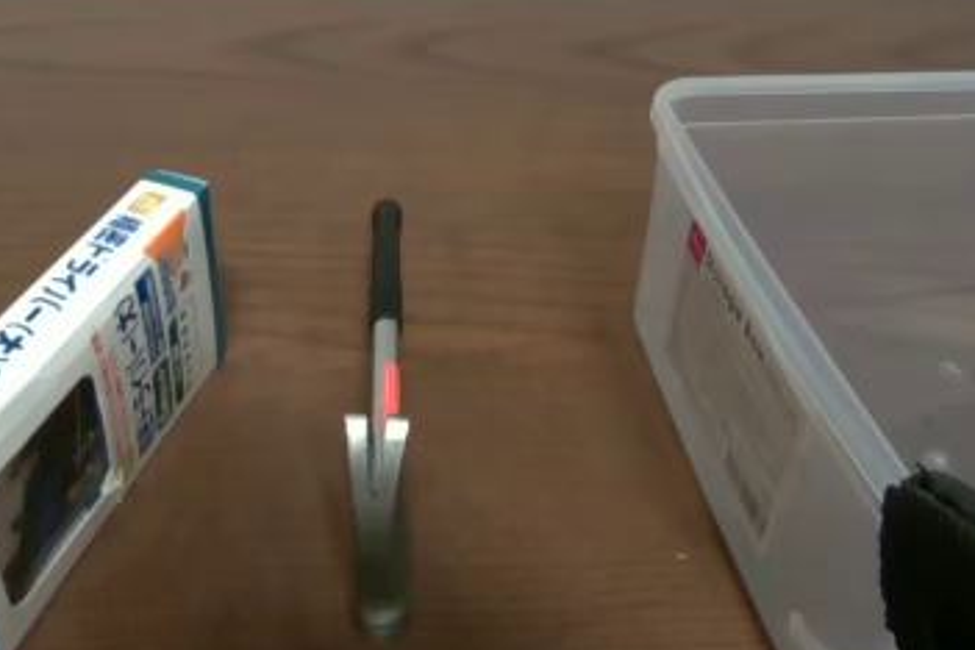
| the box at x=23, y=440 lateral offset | 99 mm left |
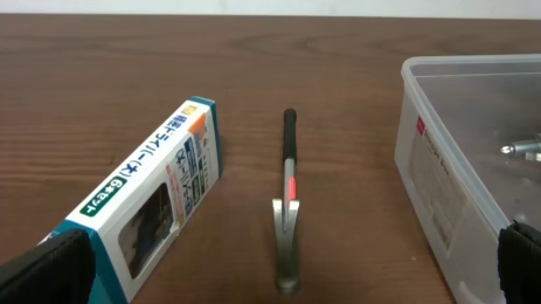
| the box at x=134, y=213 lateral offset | 100 mm left |
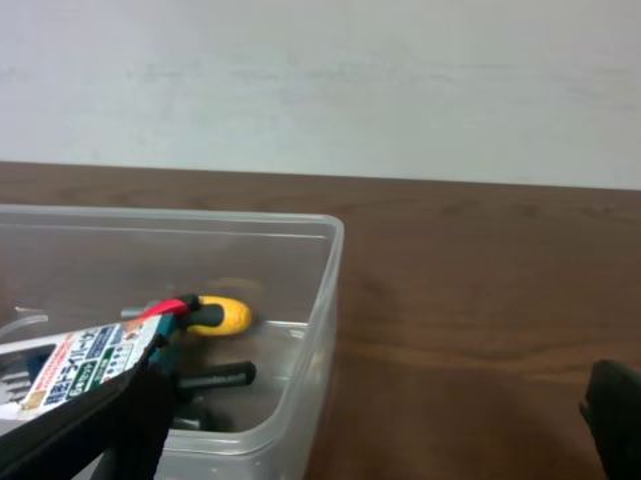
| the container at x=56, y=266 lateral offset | 262 mm left |
